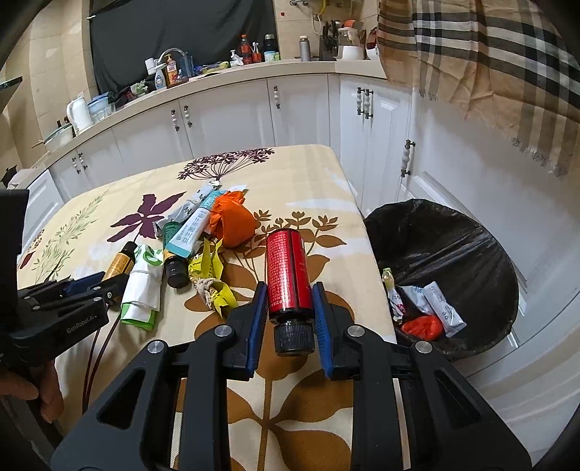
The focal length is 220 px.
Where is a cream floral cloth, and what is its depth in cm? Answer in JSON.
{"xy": [290, 419], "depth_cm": 9.4}
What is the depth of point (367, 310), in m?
0.141
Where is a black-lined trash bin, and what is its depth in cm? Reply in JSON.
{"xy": [426, 241], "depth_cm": 36.0}
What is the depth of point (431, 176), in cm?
48.5
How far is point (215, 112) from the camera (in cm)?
92.0
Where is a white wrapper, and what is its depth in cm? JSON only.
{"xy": [452, 322], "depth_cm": 26.6}
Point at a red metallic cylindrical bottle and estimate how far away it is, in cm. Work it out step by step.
Pixel: (286, 274)
Opposite edges: (268, 294), (310, 290)
Span in pixels = sqrt((310 - 268)^2 + (294 - 290)^2) = 42 px
True span: about 2.1 cm
Depth = focal length * true span / span in pixels = 220 * 2.1 / 42 = 11.0 cm
